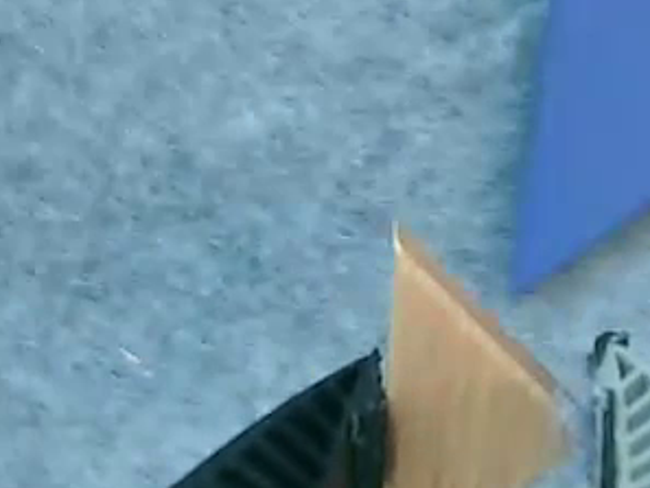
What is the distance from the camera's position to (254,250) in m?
0.17

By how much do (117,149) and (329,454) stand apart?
0.275ft

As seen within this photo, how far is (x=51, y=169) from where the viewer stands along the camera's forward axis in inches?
7.03

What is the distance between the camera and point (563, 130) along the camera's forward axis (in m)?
0.15

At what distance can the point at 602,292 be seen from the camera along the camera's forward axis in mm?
162

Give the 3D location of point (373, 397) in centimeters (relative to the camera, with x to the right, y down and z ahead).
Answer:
(0.6, 1.9, 12.2)

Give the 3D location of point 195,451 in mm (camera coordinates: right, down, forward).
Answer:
(-24, 39, 190)

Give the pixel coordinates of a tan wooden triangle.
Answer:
[458, 447]

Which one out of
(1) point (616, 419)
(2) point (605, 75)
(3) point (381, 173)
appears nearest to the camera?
(1) point (616, 419)

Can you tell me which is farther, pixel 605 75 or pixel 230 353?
pixel 230 353

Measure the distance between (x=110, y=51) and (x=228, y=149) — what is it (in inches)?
0.98

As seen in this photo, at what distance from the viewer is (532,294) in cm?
16.5

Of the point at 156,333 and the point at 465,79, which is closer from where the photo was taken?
the point at 465,79

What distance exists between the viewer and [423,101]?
0.523ft

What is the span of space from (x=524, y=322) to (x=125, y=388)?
0.07 metres

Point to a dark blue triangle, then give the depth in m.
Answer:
(622, 97), 0.142 m

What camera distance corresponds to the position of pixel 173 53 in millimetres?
167

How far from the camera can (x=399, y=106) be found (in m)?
0.16
